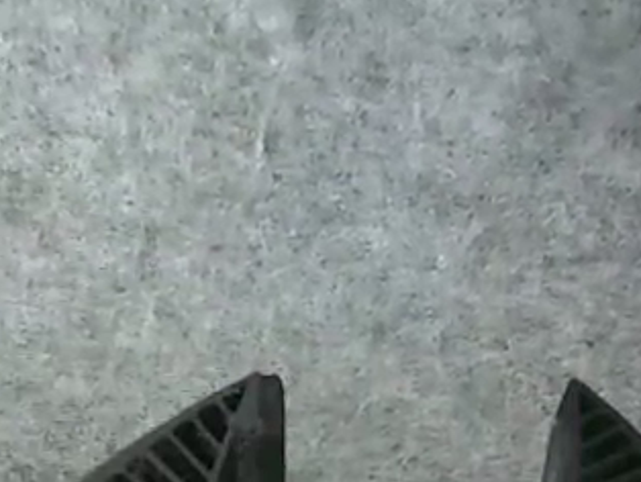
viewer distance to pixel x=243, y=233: 19.7 cm
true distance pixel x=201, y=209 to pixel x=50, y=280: 3.9 cm
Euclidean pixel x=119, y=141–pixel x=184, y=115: 1.5 cm
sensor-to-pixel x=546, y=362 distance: 20.7 cm
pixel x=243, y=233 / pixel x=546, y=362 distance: 7.4 cm
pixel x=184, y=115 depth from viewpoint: 18.6 cm
